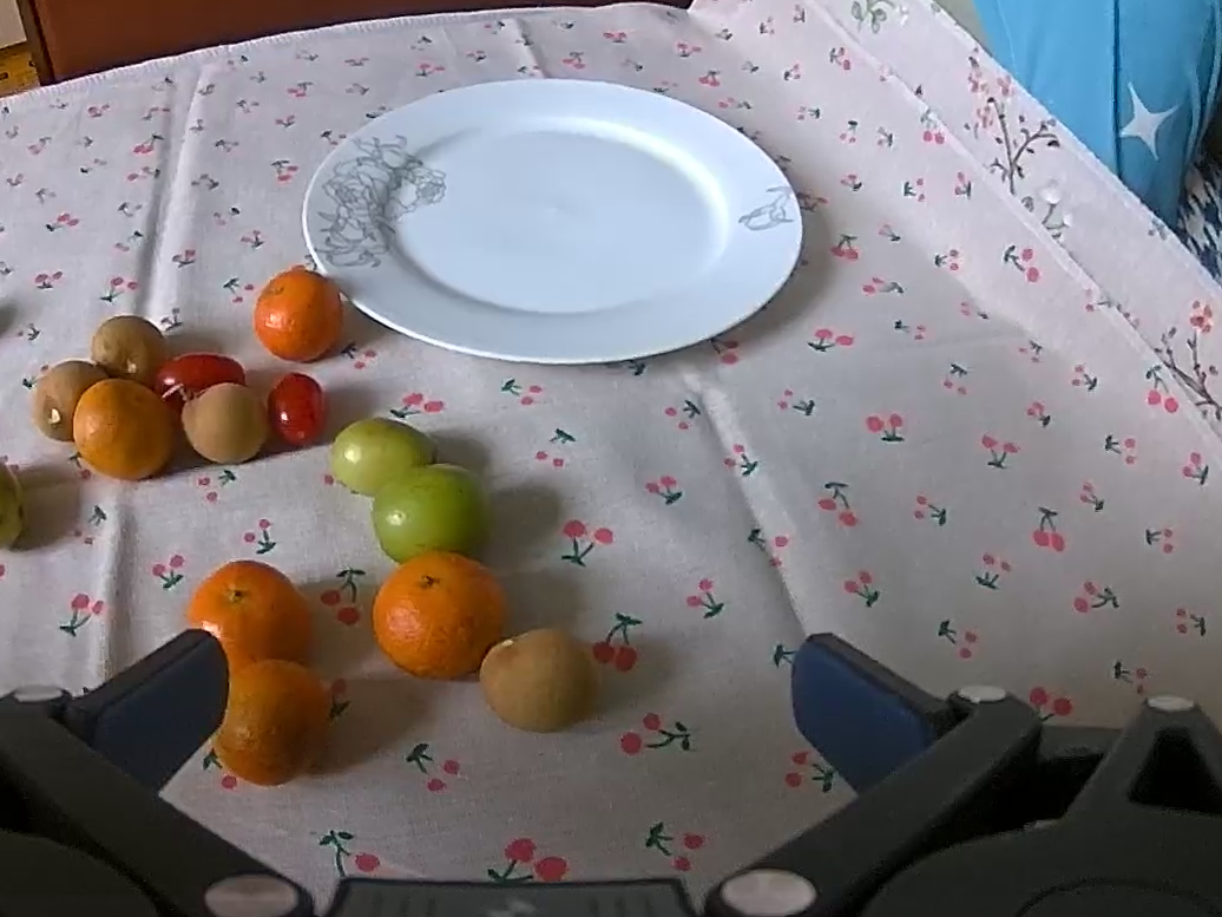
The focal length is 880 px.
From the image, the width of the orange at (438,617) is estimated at 0.03 m.
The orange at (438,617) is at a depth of 0.21 m.
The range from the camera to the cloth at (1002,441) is 0.28 m.
